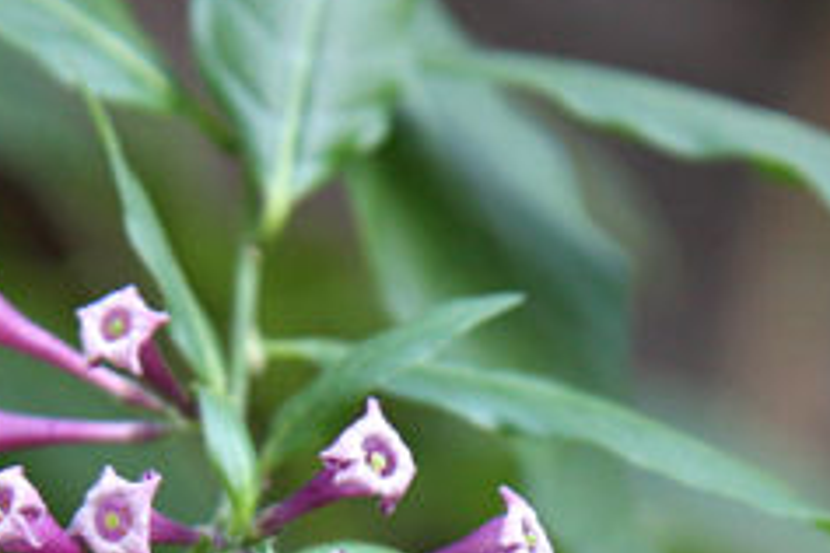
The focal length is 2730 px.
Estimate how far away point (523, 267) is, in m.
0.276
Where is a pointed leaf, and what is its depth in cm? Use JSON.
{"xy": [649, 449], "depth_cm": 22.9}
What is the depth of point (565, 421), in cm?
23.3
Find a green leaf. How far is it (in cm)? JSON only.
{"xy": [544, 250], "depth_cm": 27.8}
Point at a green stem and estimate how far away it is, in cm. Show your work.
Position in the image: (246, 327)
Edges: (239, 414), (250, 236)
Size in pixels = √((250 - 239)² + (414 - 236)²) = 178 px
Real size ≈ 1.6 cm
Distance from the camera = focal length · real size / size in pixels = 2730 · 1.6 / 178 = 24.5 cm
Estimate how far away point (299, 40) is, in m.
0.257
